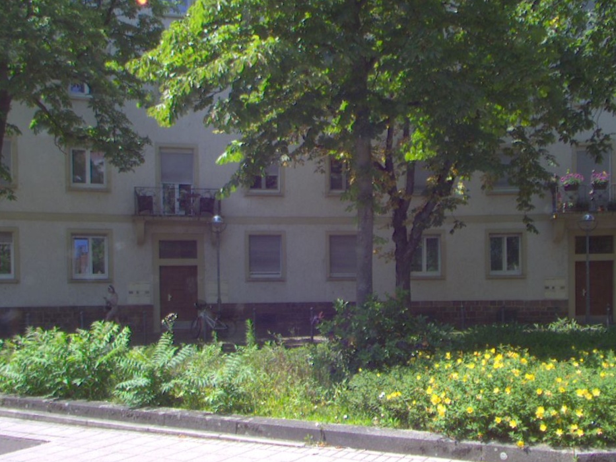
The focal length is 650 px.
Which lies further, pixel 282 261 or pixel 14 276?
pixel 282 261

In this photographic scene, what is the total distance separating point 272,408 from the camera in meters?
7.00

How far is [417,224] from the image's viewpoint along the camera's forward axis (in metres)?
20.5

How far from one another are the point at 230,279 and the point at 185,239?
83.1 inches

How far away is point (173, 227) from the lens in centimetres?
2341

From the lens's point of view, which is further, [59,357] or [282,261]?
[282,261]

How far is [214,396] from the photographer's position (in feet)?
24.8

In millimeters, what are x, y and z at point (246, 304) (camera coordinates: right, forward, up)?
(-2266, 23708, -2604)

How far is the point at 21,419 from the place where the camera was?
7941 mm

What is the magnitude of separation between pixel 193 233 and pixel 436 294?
9.23m

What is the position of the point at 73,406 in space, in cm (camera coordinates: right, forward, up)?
(-285, 769, -205)

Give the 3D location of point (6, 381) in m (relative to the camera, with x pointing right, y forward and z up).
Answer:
(-4.33, 9.11, -2.06)

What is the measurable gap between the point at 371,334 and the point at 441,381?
1.97m

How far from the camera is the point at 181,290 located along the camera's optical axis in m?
23.5

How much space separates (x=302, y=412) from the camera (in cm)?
664

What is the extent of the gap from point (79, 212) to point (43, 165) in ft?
6.24

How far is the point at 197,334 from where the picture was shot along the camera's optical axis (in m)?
20.5

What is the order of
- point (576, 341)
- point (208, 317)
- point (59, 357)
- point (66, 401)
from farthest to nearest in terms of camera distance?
point (208, 317)
point (576, 341)
point (59, 357)
point (66, 401)

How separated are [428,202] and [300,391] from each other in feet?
42.2

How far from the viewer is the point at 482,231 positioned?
80.0 feet

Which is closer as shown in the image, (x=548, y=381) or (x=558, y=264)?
(x=548, y=381)

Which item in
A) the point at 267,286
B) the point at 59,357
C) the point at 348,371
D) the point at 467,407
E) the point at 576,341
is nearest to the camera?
the point at 467,407

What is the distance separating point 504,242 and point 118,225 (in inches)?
557
